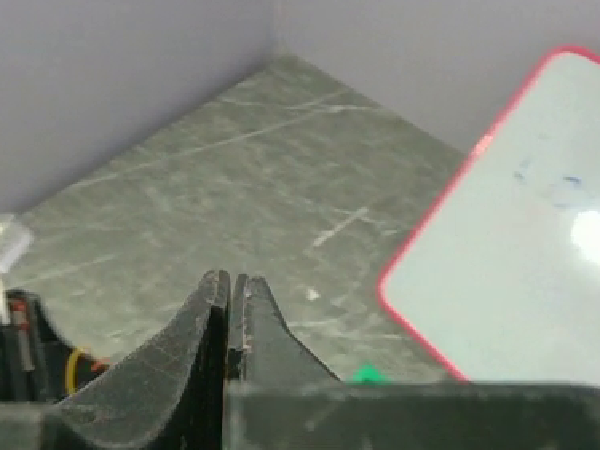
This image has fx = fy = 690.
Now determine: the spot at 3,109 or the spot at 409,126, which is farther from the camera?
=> The spot at 409,126
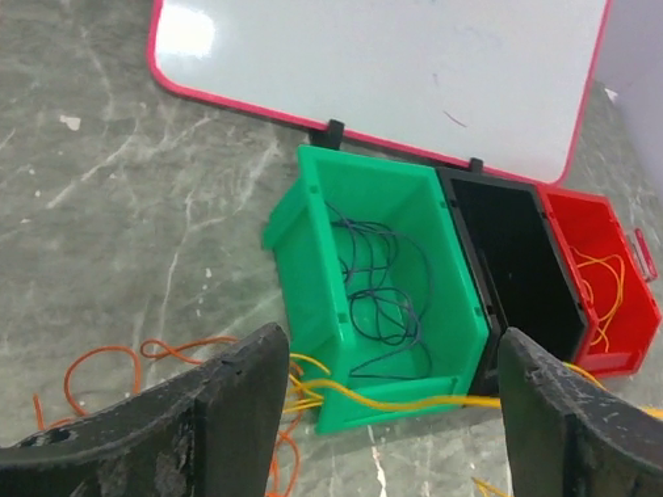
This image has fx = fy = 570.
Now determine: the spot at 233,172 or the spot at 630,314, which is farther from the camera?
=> The spot at 630,314
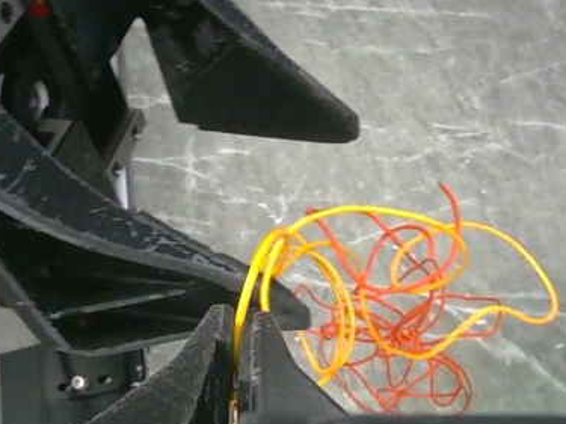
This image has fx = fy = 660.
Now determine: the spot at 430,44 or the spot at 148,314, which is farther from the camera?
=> The spot at 430,44
